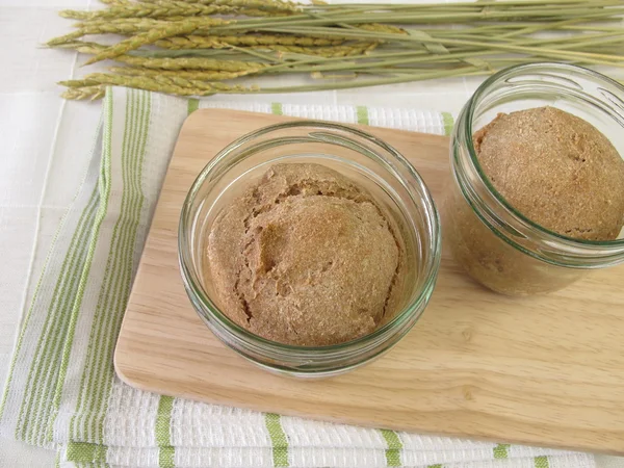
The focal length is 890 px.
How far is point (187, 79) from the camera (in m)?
0.469
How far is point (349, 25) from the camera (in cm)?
49.5
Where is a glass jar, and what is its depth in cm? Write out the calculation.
Location: (357, 169)
Opposite edges: (180, 233), (440, 235)
Size in the image = sqrt((440 - 180)^2 + (235 - 233)^2) = 260 px
Physical size ≈ 11.0 cm
Distance = focal length * physical size / size in the image = 890 * 11.0 / 260 = 37.7 cm
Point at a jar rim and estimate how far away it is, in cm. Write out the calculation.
Location: (323, 348)
Opposite edges: (178, 249), (440, 236)
Size in the image = sqrt((440 - 178)^2 + (249 - 236)^2) = 262 px
Physical size ≈ 10.0 cm
Distance = focal length * physical size / size in the image = 890 * 10.0 / 262 = 34.0 cm
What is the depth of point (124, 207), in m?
0.418
